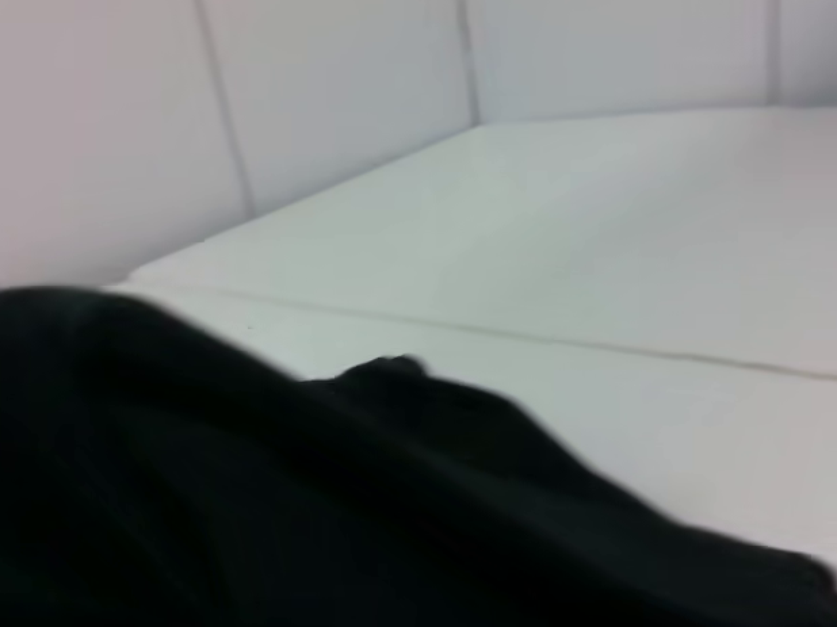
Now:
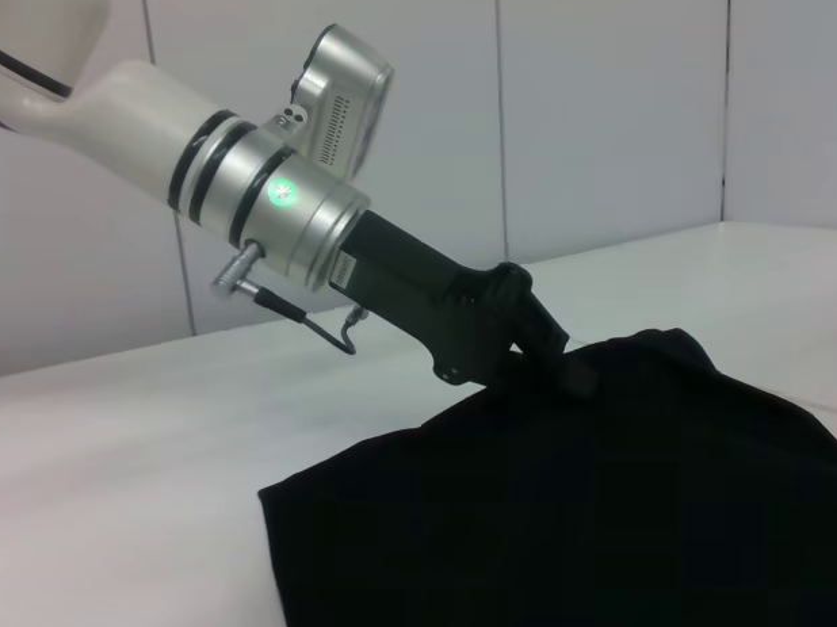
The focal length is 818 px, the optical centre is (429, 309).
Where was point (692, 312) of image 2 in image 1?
[447, 243]
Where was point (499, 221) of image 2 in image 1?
[231, 168]
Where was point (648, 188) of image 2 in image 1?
[392, 105]
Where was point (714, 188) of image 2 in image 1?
[461, 95]
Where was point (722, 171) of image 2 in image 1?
[466, 75]
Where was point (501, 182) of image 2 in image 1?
[224, 122]
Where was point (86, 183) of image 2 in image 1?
out of view
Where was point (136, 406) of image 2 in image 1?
out of view
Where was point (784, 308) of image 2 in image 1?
[538, 221]
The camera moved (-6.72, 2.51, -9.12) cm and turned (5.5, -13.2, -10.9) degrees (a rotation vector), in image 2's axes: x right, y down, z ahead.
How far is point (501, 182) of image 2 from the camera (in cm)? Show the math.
Same point in image 1: (224, 122)
Lens distortion: small
With the camera's turn undone = (224, 122) rotated by (-5.5, 13.2, 10.9) degrees = (447, 190)
Parallax in x = 447 - 501 = -54 px
Pixels from centre = 447 - 429 = 18 px
Depth = (focal length · move right - pixels from centre · move ahead) / parallax = (818 · (-6.72) - 18 · (-9.12)) / (-54) = (-5496.96 - (-164.16)) / (-54) = -5332.8 / (-54) = 98.8 cm
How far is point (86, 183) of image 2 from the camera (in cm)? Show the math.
Same point in image 1: out of view, so can't triangulate
Depth by eye ≈ 77.2 cm
